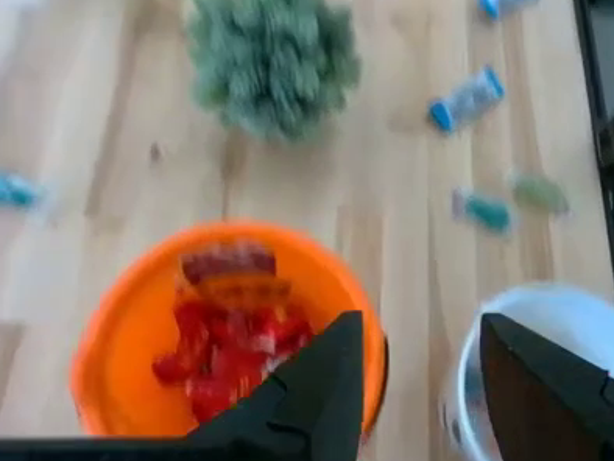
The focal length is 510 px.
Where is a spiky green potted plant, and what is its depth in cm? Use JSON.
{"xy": [271, 38], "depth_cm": 37.6}
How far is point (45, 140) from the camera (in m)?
0.449
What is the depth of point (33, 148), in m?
0.445
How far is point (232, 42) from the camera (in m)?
0.376
